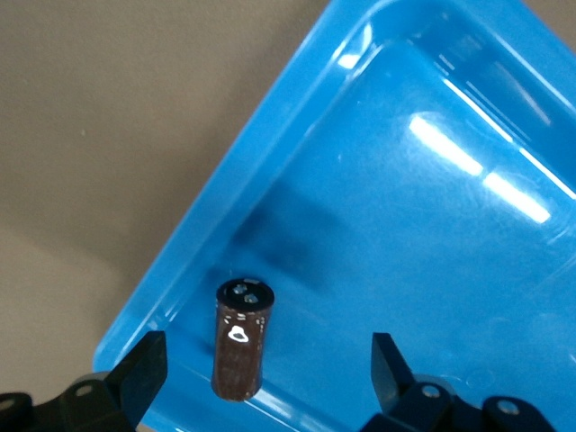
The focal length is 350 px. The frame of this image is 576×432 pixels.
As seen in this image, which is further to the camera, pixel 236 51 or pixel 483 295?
pixel 483 295

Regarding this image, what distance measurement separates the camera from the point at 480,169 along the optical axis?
6.36 inches

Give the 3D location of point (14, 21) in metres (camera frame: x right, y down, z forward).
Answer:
(-0.121, -0.087, 0.152)

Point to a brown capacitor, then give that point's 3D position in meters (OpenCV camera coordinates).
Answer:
[240, 346], at (-0.025, 0.062, 0.171)

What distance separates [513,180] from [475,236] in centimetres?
3.1

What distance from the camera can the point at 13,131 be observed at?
6.71 inches

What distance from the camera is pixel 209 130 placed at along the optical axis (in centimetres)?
16.4

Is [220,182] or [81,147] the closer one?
[220,182]

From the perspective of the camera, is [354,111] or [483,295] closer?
[354,111]

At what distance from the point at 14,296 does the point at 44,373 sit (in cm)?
6.0

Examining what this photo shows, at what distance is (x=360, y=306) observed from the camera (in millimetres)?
192

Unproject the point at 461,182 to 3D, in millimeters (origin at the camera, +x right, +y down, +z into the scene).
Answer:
(81, -18, 164)

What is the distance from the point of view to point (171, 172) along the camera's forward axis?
173 millimetres

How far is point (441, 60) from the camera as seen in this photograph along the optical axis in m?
0.144

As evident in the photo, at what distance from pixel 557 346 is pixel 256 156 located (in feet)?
0.649

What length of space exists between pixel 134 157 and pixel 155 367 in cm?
9.9

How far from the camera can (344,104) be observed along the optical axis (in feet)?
0.505

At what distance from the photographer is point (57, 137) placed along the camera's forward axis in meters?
0.170
